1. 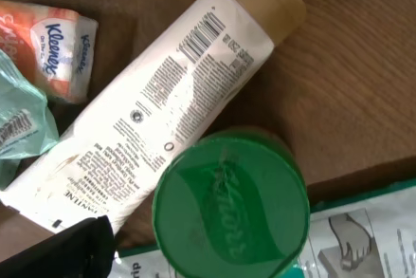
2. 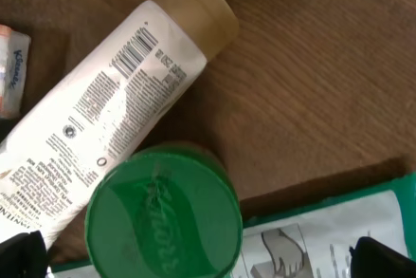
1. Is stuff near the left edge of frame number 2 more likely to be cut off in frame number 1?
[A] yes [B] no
[B] no
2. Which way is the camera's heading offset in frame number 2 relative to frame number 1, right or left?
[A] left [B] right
[B] right
